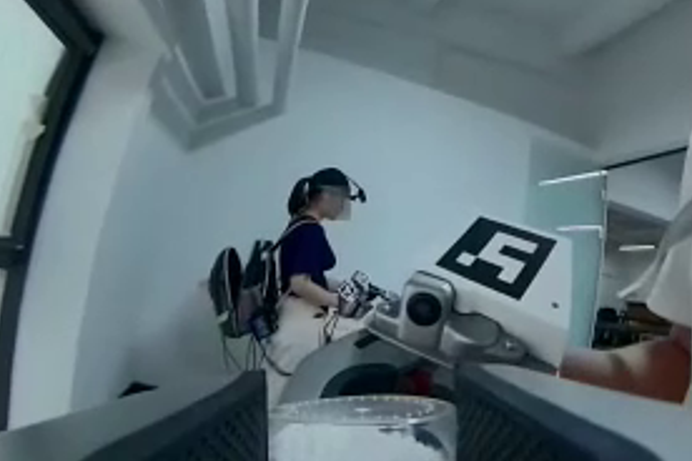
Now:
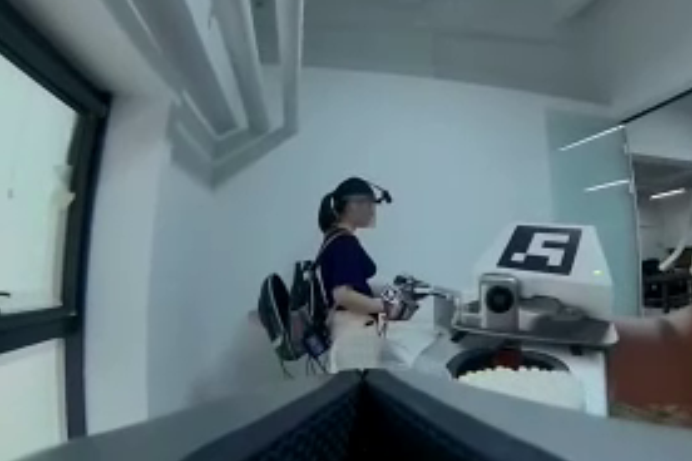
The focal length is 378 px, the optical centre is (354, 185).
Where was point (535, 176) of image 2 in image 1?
[510, 203]
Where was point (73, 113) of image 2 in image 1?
[61, 46]
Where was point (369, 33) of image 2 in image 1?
[375, 30]
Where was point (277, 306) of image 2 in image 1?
[228, 281]
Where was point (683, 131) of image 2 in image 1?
[662, 187]
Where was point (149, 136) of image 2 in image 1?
[131, 84]
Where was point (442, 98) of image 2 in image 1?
[434, 109]
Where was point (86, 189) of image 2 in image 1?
[58, 124]
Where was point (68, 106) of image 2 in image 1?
[57, 38]
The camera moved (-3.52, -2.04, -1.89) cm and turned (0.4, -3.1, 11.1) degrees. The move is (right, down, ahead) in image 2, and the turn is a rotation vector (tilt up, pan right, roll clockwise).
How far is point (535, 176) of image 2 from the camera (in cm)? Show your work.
In image 1: (510, 203)
Lens distortion: too large to triangulate
Depth ~ 267.1 cm
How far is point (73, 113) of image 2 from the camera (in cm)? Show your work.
In image 1: (61, 46)
Lens distortion: too large to triangulate
Depth ~ 123.5 cm
